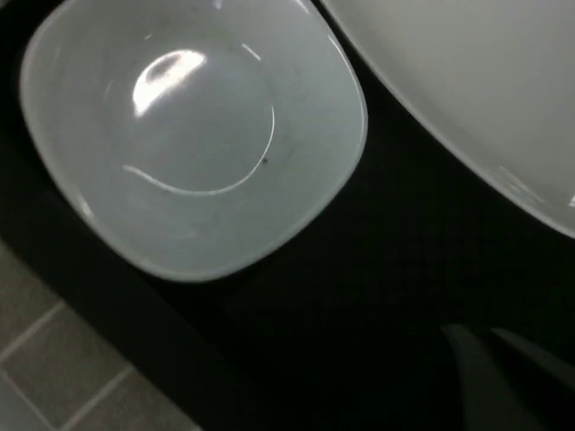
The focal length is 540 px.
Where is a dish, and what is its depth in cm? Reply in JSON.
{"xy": [189, 138], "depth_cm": 24.0}
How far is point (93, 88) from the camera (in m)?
0.225
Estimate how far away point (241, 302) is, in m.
0.241
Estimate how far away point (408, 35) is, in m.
0.269
